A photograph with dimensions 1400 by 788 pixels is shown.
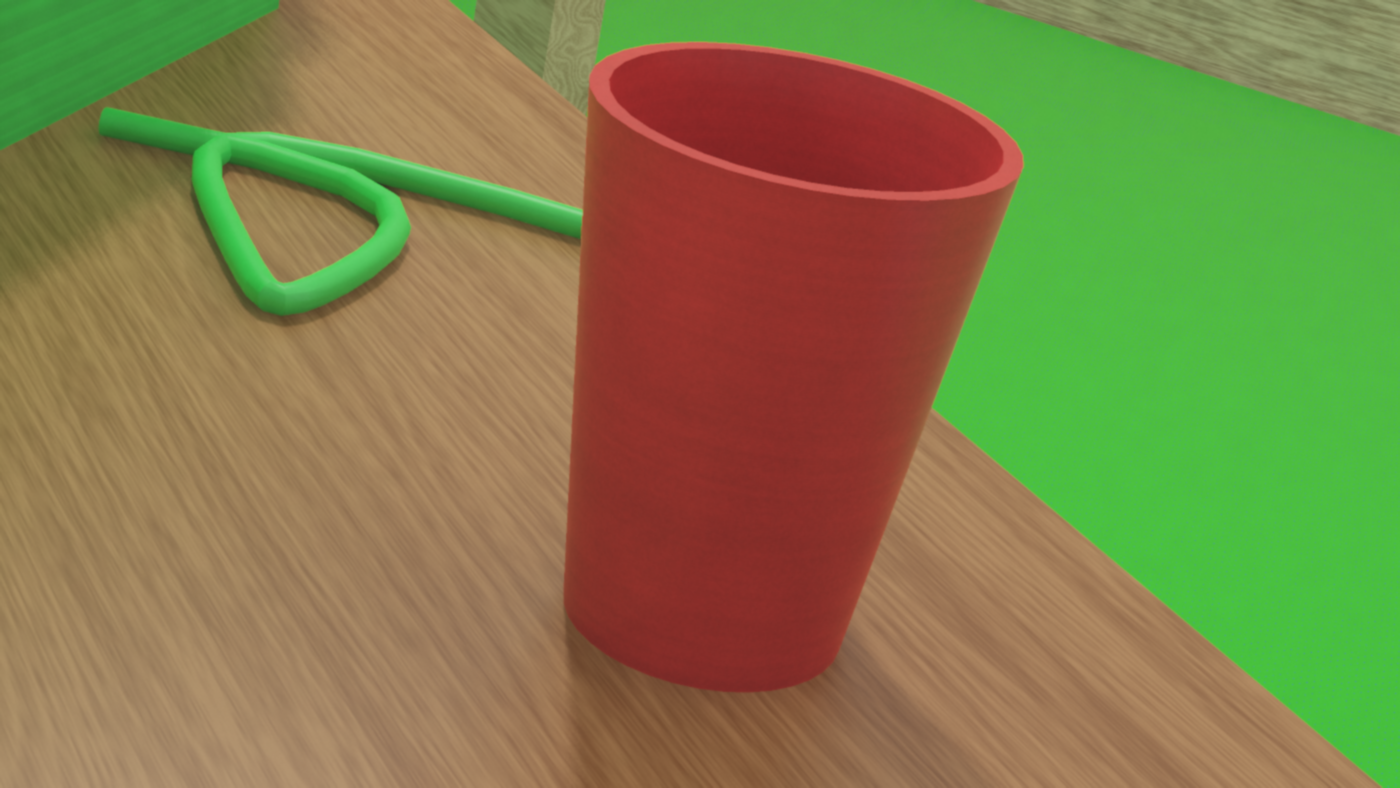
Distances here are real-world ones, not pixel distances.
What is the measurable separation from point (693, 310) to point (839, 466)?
0.034 m

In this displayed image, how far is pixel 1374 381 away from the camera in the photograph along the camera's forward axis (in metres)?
2.733

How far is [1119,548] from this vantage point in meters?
2.229

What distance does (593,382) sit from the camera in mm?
368

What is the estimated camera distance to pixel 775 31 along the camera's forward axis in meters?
3.587

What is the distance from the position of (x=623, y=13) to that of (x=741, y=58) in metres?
3.178

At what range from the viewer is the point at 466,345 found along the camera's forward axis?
18.93 inches

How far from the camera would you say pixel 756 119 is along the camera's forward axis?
39.5 cm

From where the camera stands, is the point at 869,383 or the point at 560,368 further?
the point at 560,368

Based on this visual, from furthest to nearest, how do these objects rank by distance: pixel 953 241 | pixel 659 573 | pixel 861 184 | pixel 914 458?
pixel 914 458
pixel 861 184
pixel 659 573
pixel 953 241

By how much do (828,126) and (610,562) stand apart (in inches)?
3.15

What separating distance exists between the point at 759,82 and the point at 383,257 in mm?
134

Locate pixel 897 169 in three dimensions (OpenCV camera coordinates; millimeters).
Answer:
(32, -36, 391)

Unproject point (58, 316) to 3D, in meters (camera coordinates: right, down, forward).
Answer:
(-0.121, -0.015, 0.459)

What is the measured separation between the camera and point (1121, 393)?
256.6 centimetres

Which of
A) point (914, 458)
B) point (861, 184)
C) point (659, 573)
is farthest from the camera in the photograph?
point (914, 458)

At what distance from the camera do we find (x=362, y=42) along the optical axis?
644 millimetres

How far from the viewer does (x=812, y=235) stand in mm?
338

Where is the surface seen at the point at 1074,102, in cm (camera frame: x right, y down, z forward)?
(54.5, -42.4, 353.5)

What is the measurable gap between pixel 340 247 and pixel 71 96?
8.7cm

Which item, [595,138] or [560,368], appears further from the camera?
[560,368]

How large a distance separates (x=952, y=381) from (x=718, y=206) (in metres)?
2.189
